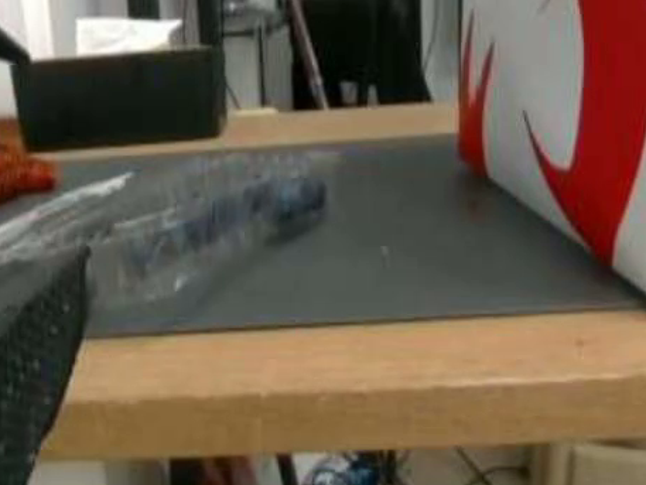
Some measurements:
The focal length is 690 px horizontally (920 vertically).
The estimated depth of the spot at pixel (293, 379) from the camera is 289 mm.
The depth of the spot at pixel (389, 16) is 1898 mm.
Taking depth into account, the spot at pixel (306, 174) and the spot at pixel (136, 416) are 219 mm apart.
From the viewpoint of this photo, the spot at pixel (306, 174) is 474 mm away.
